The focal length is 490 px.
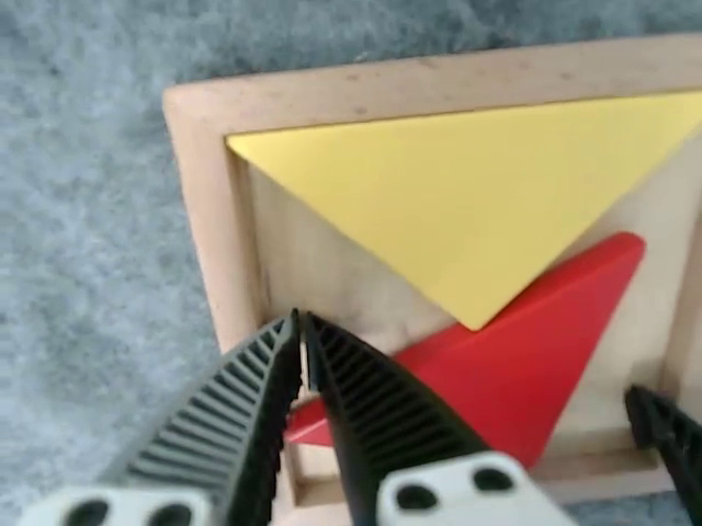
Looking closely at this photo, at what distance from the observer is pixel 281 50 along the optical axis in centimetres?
9.6

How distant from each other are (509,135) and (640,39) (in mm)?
28

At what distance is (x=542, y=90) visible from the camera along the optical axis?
92 mm

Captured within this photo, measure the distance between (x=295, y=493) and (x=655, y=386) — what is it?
0.102 meters

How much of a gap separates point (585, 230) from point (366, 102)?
5.8 centimetres

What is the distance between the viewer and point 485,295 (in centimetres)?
10.9

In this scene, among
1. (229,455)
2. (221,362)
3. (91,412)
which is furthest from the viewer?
(91,412)

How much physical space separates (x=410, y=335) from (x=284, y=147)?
0.054 meters

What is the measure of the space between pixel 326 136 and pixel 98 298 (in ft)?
0.218

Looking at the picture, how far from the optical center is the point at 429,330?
0.119 metres

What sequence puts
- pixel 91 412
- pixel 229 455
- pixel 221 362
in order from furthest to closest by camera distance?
pixel 91 412
pixel 221 362
pixel 229 455

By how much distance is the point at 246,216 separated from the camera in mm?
105

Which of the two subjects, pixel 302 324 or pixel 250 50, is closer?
pixel 250 50

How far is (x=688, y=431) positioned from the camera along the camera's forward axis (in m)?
0.116

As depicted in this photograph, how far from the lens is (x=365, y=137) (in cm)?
9.4

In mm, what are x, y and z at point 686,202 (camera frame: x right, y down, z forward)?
(75, -14, 111)

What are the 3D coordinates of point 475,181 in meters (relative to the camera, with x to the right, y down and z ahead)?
(0.025, -0.017, 0.099)

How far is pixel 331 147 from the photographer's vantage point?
0.095 metres

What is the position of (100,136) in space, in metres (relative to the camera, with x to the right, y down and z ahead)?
(-0.050, -0.026, 0.101)

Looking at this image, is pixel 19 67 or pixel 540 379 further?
pixel 540 379

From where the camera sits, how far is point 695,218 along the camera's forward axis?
112 millimetres

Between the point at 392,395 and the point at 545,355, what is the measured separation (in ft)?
0.146

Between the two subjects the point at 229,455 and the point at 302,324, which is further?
the point at 302,324
